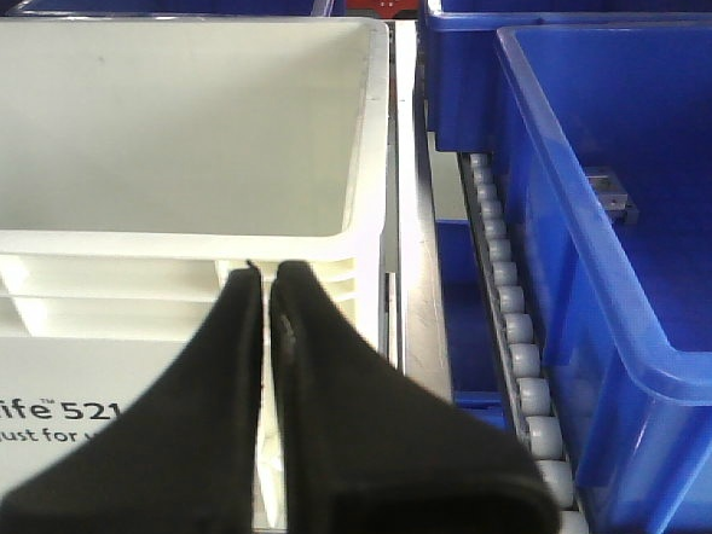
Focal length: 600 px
* **the spot at (380, 129) distance from lens:** 13 inches
* **depth order the spot at (487, 126) vs the spot at (143, 64) - farther:** the spot at (487, 126)
* **sensor-to-spot at (690, 187) distance:** 24 inches
